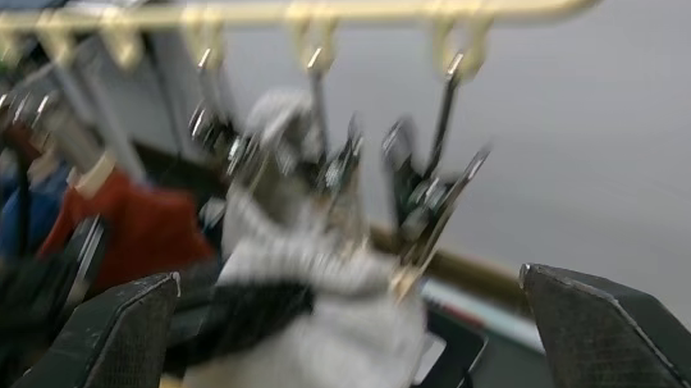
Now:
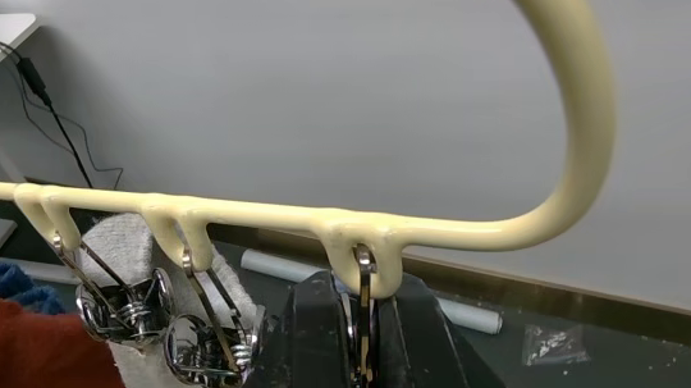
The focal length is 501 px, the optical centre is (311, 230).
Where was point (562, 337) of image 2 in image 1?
hidden
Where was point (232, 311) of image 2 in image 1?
moved
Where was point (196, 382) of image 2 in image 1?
moved
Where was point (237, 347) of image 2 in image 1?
moved
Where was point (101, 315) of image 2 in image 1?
moved
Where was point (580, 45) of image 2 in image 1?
moved
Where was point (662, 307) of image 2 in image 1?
out of view
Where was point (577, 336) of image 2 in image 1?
hidden
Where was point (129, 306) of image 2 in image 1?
moved
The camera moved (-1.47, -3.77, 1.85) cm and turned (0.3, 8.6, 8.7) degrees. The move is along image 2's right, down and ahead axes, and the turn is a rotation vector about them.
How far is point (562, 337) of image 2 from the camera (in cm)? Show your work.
Same point in image 1: hidden, so can't triangulate
Estimated depth: about 101.1 cm
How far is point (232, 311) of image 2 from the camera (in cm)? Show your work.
Same point in image 1: it moved, so can't triangulate
Estimated depth: about 12.0 cm
